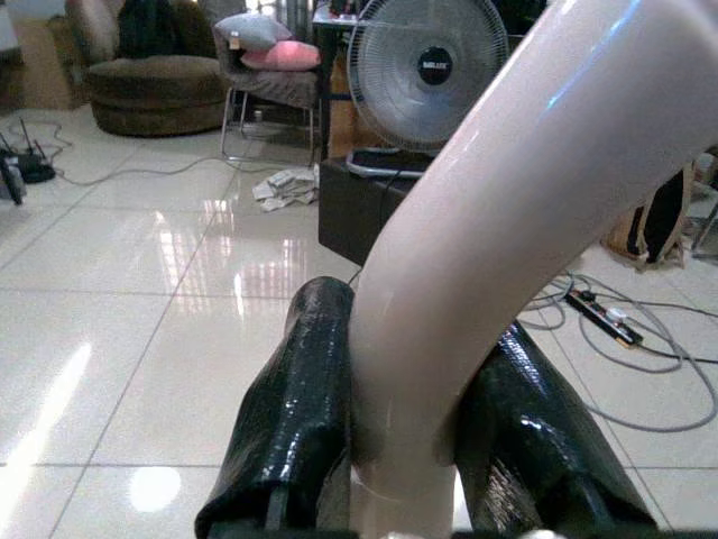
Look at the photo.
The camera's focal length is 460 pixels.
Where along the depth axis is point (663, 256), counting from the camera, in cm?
148cm.
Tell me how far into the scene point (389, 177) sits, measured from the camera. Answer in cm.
123cm.
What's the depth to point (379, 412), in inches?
3in.
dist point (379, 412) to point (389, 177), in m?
1.19m.
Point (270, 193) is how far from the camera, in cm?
172cm.
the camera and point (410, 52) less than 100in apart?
Yep.
